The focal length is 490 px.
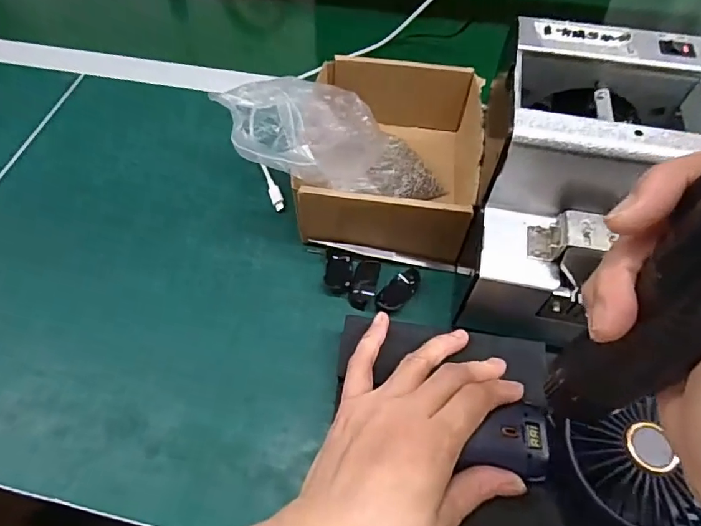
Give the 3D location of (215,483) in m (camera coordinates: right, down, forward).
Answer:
(-0.087, 0.140, 0.314)

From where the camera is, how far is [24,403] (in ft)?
1.140

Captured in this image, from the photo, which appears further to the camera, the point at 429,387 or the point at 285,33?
the point at 285,33

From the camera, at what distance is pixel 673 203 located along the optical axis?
0.163 meters

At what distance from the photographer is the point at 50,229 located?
43.8cm

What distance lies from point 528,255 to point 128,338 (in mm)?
292

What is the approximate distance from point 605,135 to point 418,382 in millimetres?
178

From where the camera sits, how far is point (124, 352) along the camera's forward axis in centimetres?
36.3

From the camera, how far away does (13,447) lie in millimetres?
330

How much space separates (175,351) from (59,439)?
0.093 m

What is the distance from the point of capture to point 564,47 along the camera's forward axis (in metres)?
0.330

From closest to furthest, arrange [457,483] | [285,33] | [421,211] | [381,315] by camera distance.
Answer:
1. [457,483]
2. [381,315]
3. [421,211]
4. [285,33]

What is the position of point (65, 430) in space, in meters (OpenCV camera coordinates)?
(-0.198, 0.116, 0.335)

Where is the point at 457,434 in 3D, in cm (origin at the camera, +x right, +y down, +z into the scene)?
(5.5, 8.9, 26.1)

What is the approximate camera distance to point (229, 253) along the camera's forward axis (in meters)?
0.417

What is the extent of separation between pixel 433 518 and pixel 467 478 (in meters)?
0.037

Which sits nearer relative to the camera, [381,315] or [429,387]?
[429,387]

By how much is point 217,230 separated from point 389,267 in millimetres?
156

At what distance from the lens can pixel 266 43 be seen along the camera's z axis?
142.4 cm

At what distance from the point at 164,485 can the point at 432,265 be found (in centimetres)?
24.8

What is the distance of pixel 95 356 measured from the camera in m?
0.360

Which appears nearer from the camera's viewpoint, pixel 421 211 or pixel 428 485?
pixel 428 485

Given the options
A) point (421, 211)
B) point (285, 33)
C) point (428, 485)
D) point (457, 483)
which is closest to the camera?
point (428, 485)
